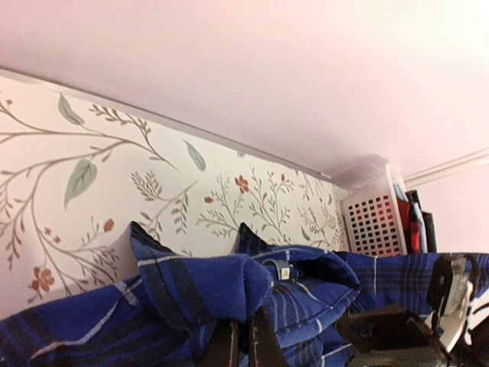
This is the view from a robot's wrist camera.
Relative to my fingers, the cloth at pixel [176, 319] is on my left.
